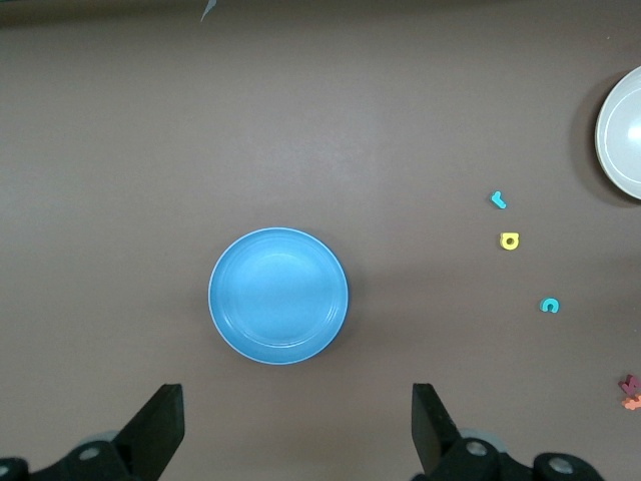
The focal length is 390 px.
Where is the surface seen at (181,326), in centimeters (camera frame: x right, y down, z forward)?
(-21.2, 12.1, 57.8)

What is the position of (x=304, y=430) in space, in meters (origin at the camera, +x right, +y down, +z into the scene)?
(-0.029, 0.285, 0.594)

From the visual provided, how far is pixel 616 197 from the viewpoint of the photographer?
56.8 cm

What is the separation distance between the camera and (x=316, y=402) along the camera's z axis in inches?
23.23

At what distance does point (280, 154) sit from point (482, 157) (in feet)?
0.956

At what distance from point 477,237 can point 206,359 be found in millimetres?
442

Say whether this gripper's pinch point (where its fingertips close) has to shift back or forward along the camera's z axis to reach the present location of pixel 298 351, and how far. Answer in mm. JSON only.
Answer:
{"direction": "forward", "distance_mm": 405}

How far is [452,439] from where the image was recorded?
113 millimetres

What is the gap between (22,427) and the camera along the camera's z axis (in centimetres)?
58.8

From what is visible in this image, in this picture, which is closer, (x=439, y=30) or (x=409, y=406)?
(x=439, y=30)

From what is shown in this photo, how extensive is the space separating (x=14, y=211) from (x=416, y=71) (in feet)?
2.016

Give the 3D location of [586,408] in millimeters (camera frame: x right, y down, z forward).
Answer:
(407, 253, 595)

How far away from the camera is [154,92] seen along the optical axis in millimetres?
548

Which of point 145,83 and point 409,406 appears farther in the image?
point 409,406

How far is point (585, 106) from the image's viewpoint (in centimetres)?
55.6

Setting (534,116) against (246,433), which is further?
(246,433)

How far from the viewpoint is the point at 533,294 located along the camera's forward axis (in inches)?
22.79

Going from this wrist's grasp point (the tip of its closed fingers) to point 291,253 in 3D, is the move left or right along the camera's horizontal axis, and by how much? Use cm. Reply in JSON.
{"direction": "left", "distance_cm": 3.6}

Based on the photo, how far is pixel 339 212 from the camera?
1.856 feet

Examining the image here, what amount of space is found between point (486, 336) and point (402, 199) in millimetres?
243

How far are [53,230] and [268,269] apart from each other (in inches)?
12.61

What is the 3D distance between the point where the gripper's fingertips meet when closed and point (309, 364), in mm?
437

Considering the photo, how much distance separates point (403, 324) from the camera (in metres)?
0.581

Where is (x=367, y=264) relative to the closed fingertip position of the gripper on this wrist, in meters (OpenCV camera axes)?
(0.074, -0.034, 0.408)

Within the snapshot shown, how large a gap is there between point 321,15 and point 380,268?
36.8cm
